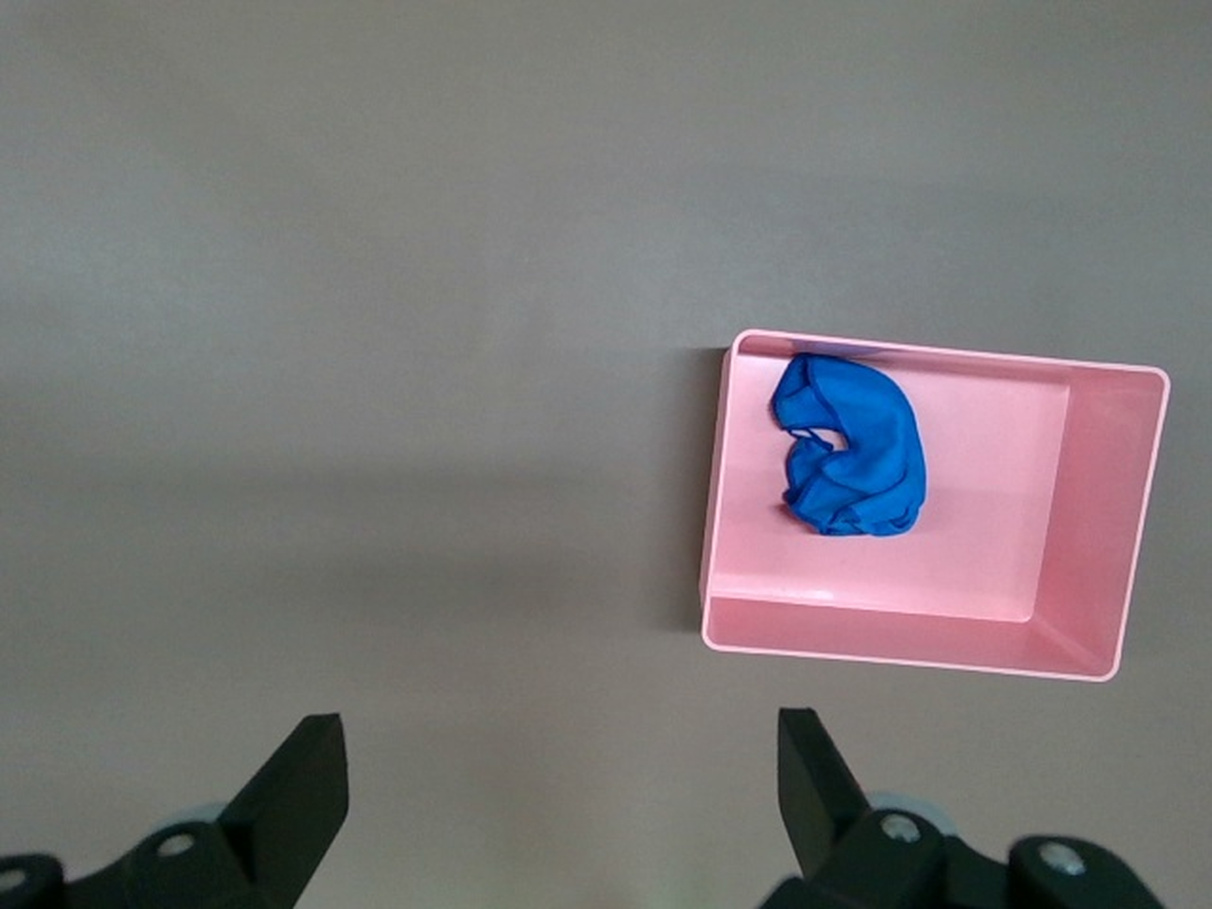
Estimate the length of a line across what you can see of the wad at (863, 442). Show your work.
Physical size ≈ 10.4 cm
Endpoints: (790, 453), (917, 434)
Size in pixels = √((917 − 790)² + (453 − 434)²) = 128 px
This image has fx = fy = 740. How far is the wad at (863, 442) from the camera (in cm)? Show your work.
Depth = focal length × physical size ÷ size in pixels = 740 × 10.4 ÷ 128 = 60.1 cm
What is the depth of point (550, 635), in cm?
67.1
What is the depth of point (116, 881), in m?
0.100
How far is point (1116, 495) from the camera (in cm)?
57.2
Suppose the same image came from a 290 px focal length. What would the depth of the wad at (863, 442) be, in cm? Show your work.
Depth = focal length × physical size ÷ size in pixels = 290 × 10.4 ÷ 128 = 23.6 cm
